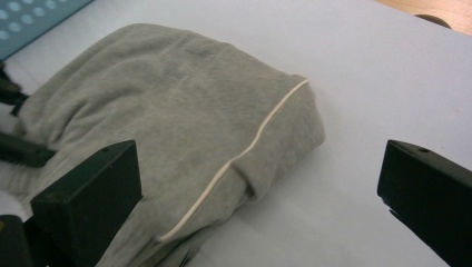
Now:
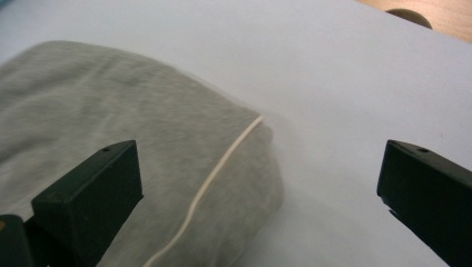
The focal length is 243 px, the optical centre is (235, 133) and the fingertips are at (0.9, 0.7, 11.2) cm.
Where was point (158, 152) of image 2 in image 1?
[224, 104]
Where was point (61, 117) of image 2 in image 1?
[149, 75]
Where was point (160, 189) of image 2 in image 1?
[227, 128]
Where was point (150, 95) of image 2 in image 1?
[219, 63]
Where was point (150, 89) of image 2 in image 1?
[218, 59]
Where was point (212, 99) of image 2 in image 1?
[267, 69]
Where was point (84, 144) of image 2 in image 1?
[164, 97]
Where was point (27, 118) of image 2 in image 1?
[126, 73]
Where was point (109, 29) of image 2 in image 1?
[179, 18]
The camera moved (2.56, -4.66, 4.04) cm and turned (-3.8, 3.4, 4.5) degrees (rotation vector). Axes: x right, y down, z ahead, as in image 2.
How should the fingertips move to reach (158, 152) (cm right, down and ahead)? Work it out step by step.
In image 1: (224, 104)
Lens distortion: small
With the camera's turn undone = (224, 104) rotated by (3.8, -3.4, -4.5) degrees = (206, 89)
Parallax in y = 89 − 152 = -63 px
Pixels from centre = 89 − 133 = -44 px
Depth = (focal length × move down − pixels from centre × move ahead) ÷ parallax = (243 × (-4.66) − (-44) × 4.04) ÷ (-63) = (-1132.38 − (-177.76)) ÷ (-63) = -954.62 ÷ (-63) = 15.2 cm
Right of the camera = (x − centre x) × depth ÷ focal length = (158 − 235) × 15.2 ÷ 243 = -4.8 cm
Down from the camera = (y − centre y) × depth ÷ focal length = (152 − 133) × 15.2 ÷ 243 = 1.2 cm
Offset = (right, down, depth) − fingertips = (-4.8, 1.2, 15.2) − (0.9, 0.7, 11.2) = (-5.7, 0.5, 4.0) cm
Between the fingers? no
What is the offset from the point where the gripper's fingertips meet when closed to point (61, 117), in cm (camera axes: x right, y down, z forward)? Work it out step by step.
In image 1: (149, 75)
Lens distortion: small
With the camera's turn undone = (149, 75) rotated by (3.8, -3.4, -4.5) degrees = (126, 64)
Parallax in x = 126 − 61 = 65 px
Pixels from centre = 126 − 235 = -109 px
Depth = (focal length × move right − pixels from centre × move ahead) ÷ parallax = (243 × 2.56 − (-109) × 4.04) ÷ 65 = (622.08 − (-440.36)) ÷ 65 = 1062.44 ÷ 65 = 16.3 cm
Right of the camera = (x − centre x) × depth ÷ focal length = (61 − 235) × 16.3 ÷ 243 = -11.7 cm
Down from the camera = (y − centre y) × depth ÷ focal length = (117 − 133) × 16.3 ÷ 243 = -1.1 cm
Offset = (right, down, depth) − fingertips = (-11.7, -1.1, 16.3) − (0.9, 0.7, 11.2) = (-12.6, -1.8, 5.1) cm
Between the fingers? no
